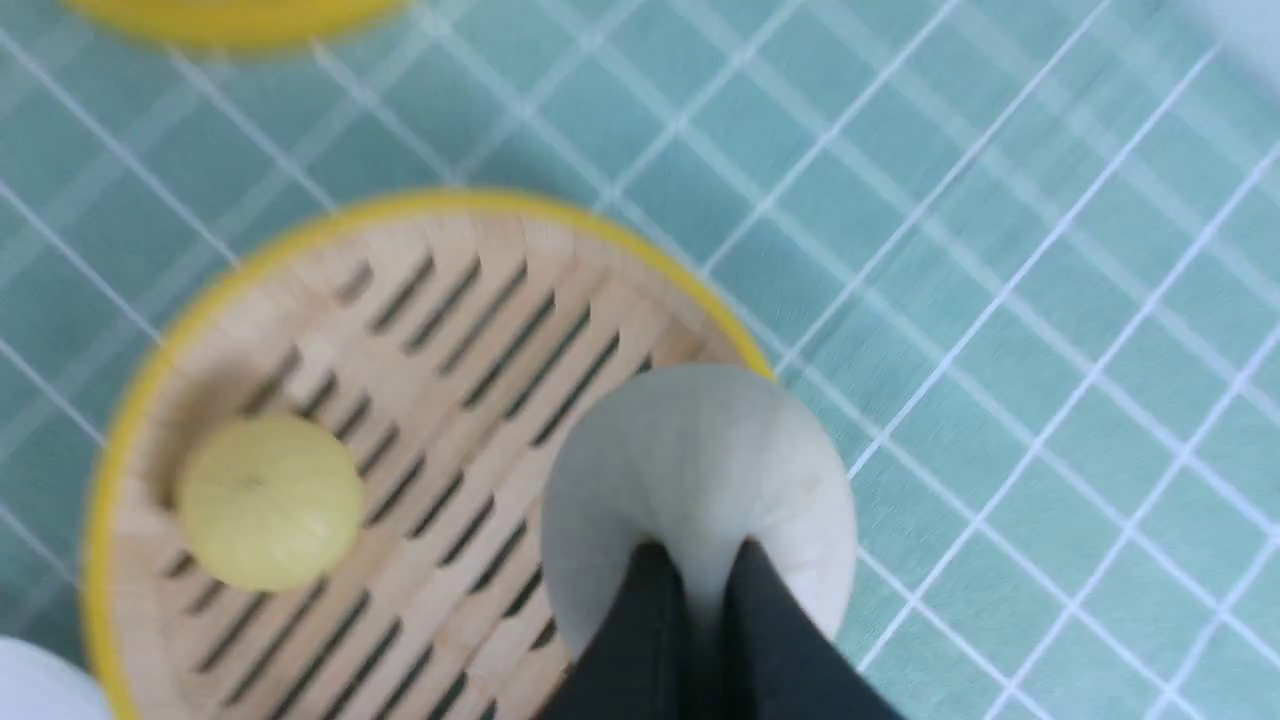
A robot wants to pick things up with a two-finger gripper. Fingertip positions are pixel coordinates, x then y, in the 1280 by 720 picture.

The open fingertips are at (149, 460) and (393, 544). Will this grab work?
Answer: No

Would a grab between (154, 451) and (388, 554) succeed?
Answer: No

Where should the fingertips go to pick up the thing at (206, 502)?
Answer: [[264, 621], [300, 389]]

